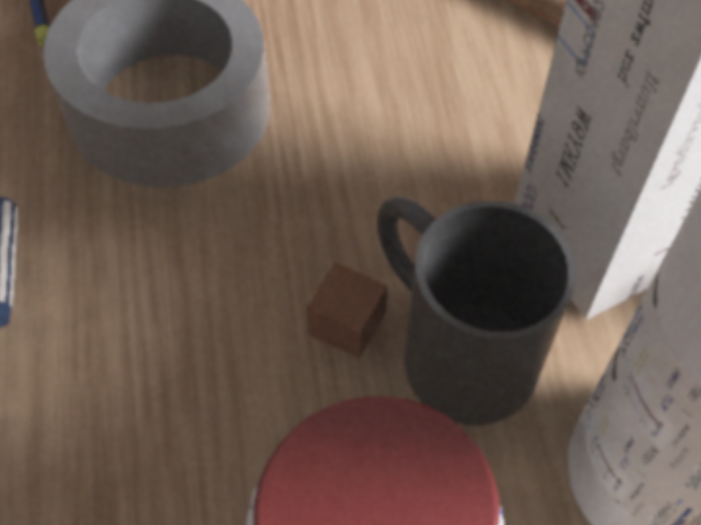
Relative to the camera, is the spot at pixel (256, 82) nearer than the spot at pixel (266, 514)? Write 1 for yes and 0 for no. 0
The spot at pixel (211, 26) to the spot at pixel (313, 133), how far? 0.078 m
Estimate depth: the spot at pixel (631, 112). Somewhere near 0.379 m.
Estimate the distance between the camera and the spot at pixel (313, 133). 0.551 m from the camera.
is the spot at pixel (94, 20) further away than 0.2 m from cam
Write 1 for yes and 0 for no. 1
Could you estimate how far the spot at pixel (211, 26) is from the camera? It's 0.547 m away.
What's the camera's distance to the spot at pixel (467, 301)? The spot at pixel (467, 301) sits about 0.488 m away.
